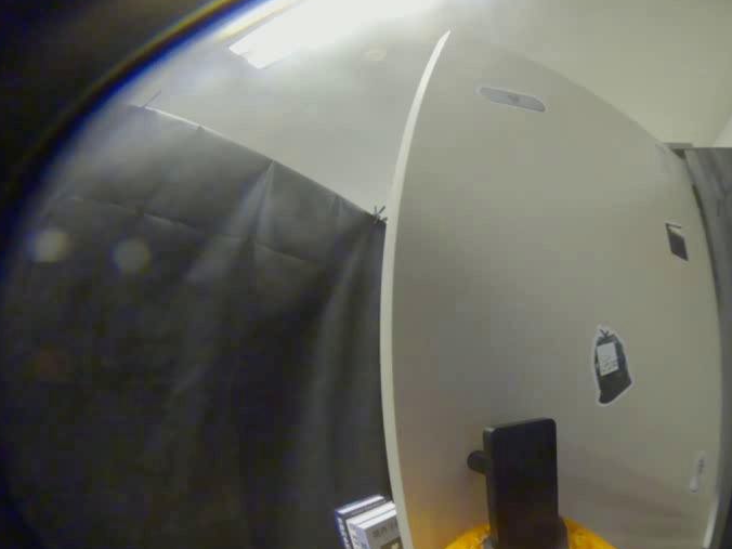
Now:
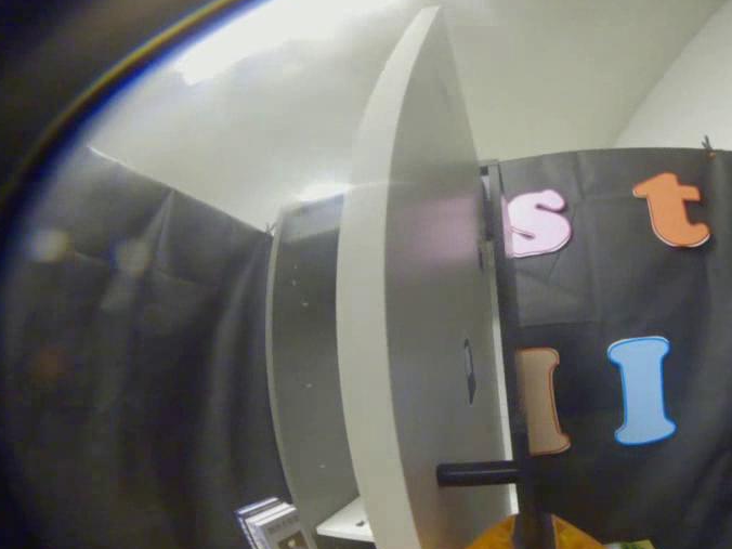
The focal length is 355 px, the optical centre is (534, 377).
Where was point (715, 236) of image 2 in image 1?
out of view
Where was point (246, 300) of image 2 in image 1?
[357, 282]
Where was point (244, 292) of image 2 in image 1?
[355, 274]
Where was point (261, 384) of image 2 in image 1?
[372, 373]
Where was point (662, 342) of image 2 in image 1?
out of view
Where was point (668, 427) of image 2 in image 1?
out of view
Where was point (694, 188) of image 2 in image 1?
out of view
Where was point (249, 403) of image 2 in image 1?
[358, 392]
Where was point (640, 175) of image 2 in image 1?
out of view
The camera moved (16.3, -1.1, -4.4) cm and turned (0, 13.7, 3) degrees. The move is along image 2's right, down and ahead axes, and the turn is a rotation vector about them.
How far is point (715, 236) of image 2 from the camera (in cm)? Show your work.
Same point in image 1: out of view, so can't triangulate
Depth by eye ≈ 80.6 cm
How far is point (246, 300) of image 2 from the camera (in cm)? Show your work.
Same point in image 1: (357, 282)
Lens distortion: too large to triangulate
Depth by eye ≈ 82.1 cm
